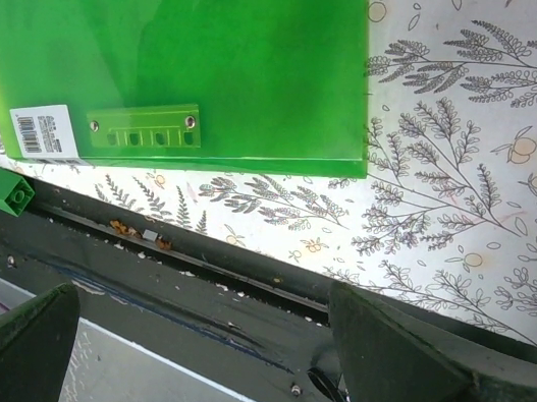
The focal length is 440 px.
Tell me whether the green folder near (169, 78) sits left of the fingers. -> Yes
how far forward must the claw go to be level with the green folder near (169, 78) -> 19.0 centimeters
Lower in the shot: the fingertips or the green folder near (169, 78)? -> The fingertips
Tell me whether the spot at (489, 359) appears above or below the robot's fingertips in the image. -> Below
